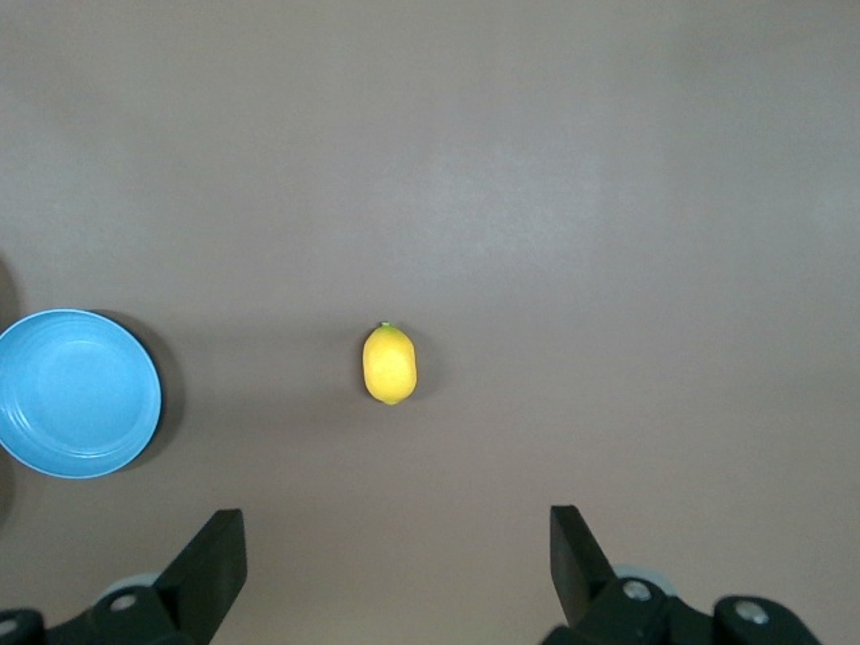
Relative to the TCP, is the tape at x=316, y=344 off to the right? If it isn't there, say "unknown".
unknown
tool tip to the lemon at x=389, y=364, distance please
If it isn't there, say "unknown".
40.0 cm
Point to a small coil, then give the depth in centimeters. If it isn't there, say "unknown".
unknown
